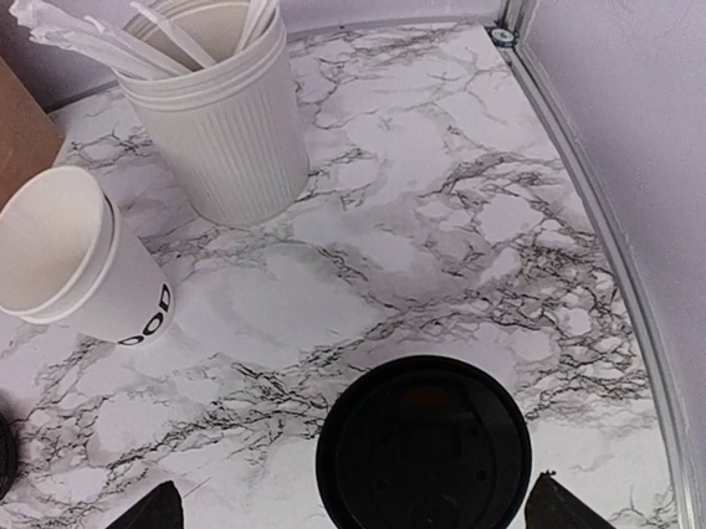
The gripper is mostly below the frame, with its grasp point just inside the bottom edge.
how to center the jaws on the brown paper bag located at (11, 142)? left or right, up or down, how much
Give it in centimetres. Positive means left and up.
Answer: (31.5, 8.6)
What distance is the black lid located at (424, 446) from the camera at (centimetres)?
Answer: 15.1
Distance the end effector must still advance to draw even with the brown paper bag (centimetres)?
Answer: 26.7
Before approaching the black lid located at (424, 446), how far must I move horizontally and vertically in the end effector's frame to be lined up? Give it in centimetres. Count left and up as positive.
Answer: (-2.6, -3.0)
